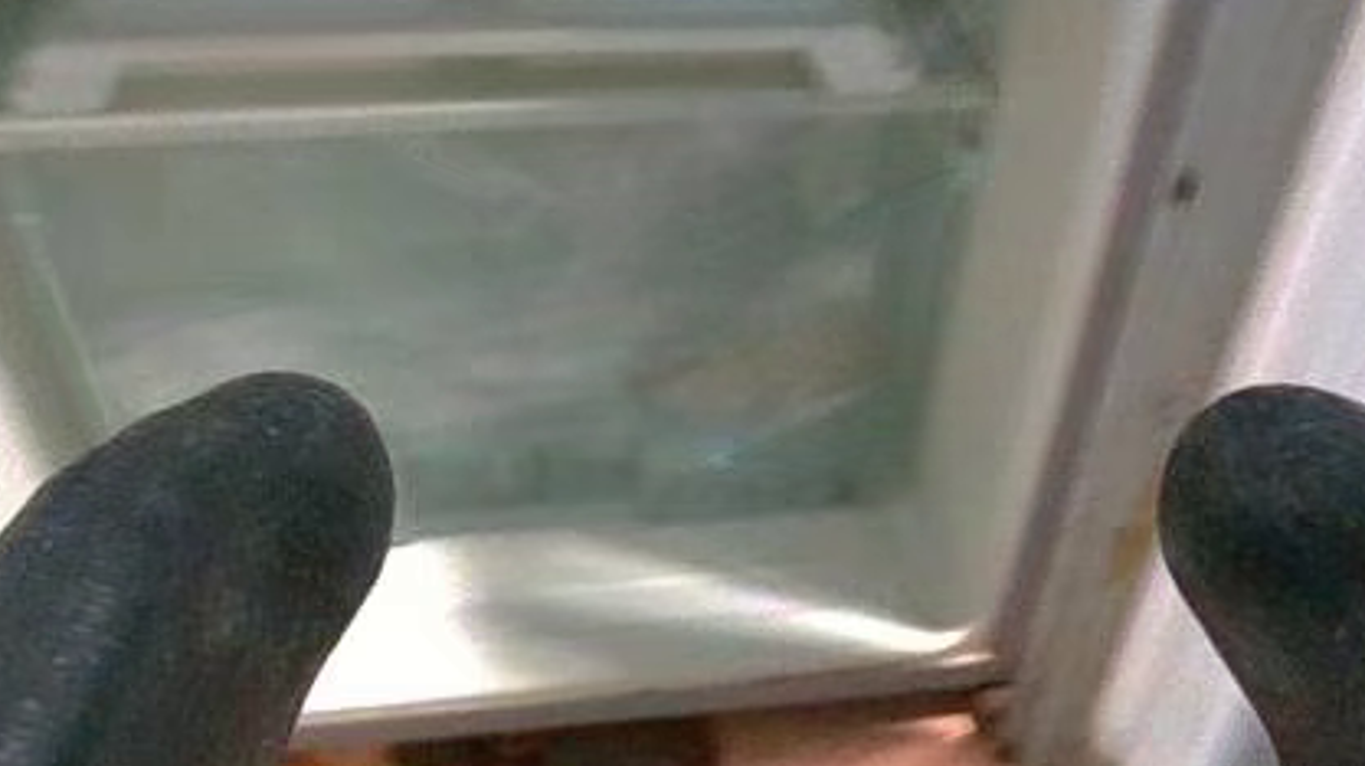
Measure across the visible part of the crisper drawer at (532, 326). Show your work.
Physical size ~ 35.9 cm
Endpoints: (66, 351), (938, 306)
Apparent size = sqrt((938 - 66)**2 + (351 - 306)**2) = 873 px
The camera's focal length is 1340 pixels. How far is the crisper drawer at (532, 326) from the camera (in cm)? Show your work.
Depth = focal length * physical size / apparent size = 1340 * 35.9 / 873 = 55.1 cm
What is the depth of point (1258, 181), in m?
0.385
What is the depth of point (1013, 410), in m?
0.521
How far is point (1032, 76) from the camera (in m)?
0.468
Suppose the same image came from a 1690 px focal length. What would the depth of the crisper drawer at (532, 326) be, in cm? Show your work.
Depth = focal length * physical size / apparent size = 1690 * 35.9 / 873 = 69.5 cm
